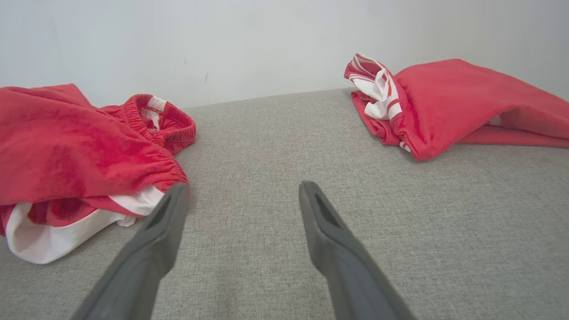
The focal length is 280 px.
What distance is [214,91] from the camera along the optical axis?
0.569 metres

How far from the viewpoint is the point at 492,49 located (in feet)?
1.848

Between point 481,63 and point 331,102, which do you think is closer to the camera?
point 331,102

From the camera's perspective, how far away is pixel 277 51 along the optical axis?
1.776 feet

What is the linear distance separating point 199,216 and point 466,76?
0.307 m

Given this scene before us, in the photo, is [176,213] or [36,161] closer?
[176,213]

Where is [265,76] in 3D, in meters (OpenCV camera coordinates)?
(-0.038, -0.164, 0.561)

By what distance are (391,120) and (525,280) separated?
0.149 meters

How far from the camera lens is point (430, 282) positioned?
0.513 feet

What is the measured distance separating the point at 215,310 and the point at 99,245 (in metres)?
0.105

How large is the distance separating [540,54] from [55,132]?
0.772 meters

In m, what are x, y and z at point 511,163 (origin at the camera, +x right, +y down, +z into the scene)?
(0.180, 0.003, 0.236)

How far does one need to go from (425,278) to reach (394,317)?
0.382 ft

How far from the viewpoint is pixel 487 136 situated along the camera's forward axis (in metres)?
0.256

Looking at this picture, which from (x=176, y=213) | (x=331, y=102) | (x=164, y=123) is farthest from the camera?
(x=331, y=102)

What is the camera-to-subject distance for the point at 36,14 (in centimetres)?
47.6

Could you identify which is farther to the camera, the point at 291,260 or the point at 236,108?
the point at 236,108

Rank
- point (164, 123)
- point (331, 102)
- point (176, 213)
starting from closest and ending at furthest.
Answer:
point (176, 213)
point (164, 123)
point (331, 102)

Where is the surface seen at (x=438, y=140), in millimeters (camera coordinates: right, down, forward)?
(122, -15, 236)

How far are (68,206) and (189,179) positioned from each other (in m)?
0.094

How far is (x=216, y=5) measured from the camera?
0.498 meters

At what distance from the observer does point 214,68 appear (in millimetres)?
547

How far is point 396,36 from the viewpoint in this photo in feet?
1.781
